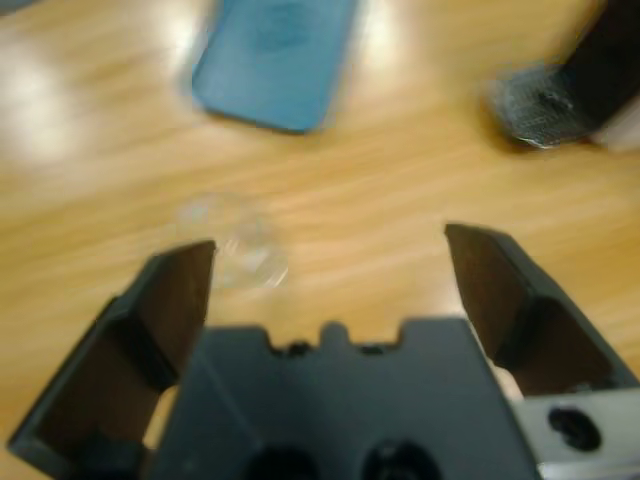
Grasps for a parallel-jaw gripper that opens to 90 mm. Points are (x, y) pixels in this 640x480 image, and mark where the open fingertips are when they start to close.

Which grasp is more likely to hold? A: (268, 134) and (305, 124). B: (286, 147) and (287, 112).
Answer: B

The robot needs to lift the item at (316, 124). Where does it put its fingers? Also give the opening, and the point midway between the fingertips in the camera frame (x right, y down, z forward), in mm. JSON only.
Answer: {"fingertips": [[285, 154], [286, 105]], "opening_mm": 57, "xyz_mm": [-43, -139, 317]}

